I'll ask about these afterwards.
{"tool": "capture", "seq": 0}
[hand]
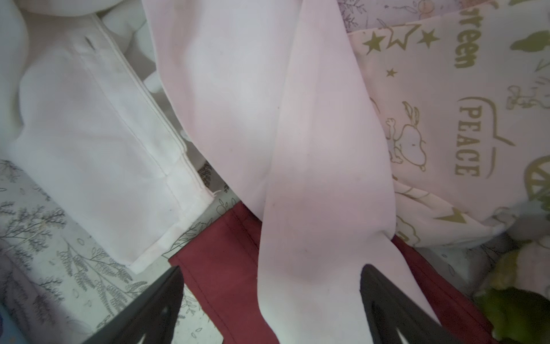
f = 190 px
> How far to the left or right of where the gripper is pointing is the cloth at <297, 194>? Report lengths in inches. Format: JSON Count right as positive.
{"right_in": 0.7}
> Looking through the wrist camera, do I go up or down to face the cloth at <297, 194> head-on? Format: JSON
{"value": "up"}
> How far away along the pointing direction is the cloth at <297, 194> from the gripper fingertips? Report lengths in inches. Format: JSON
{"value_in": 1.7}
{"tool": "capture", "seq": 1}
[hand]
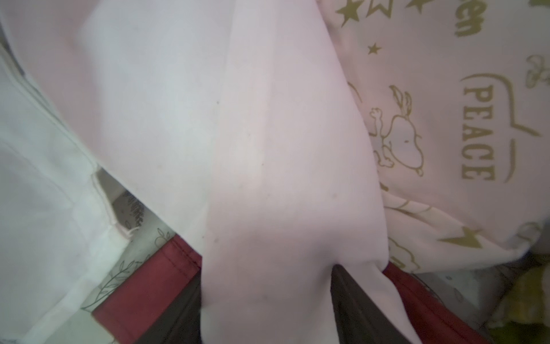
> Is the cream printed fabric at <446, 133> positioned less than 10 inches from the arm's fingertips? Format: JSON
{"value": true}
